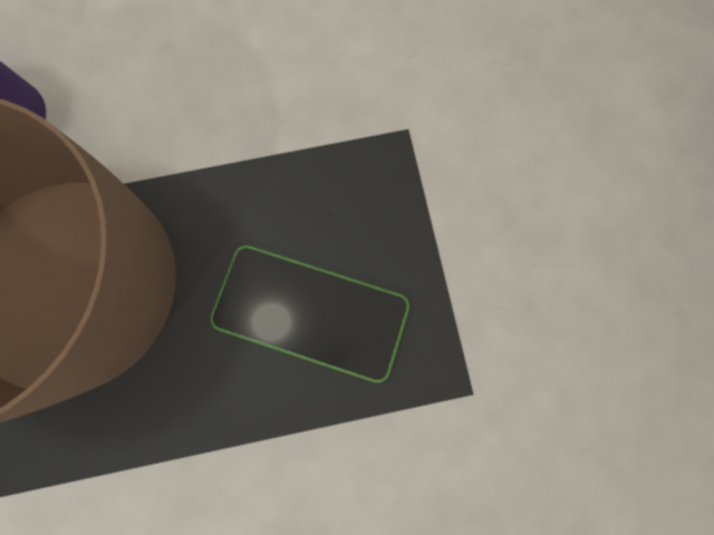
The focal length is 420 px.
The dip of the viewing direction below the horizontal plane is 80 deg.
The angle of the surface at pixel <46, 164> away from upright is 7 deg.
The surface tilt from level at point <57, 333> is 0 deg.
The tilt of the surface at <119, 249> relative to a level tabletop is 88 deg.
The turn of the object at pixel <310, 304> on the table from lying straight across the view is 18 deg.
